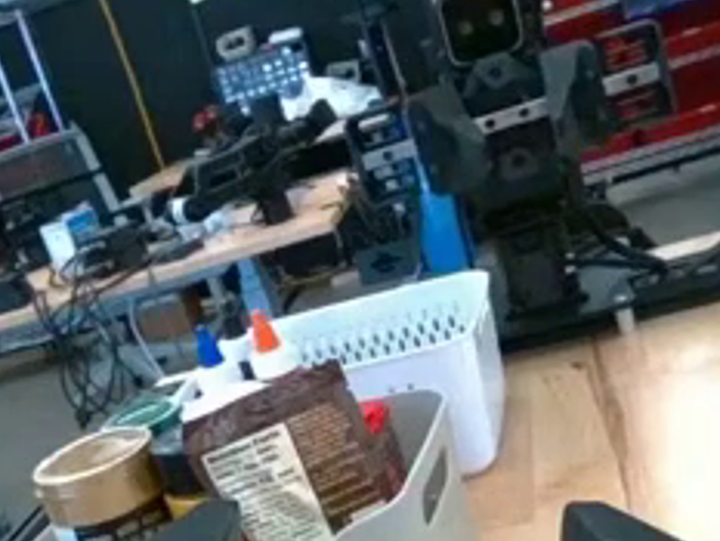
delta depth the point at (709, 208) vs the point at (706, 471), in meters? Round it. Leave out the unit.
3.5
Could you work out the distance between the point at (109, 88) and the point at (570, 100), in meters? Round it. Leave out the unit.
4.7
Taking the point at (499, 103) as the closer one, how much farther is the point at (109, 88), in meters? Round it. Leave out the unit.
4.4
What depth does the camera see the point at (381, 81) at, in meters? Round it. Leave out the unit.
4.7
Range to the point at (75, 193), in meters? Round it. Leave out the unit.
3.8
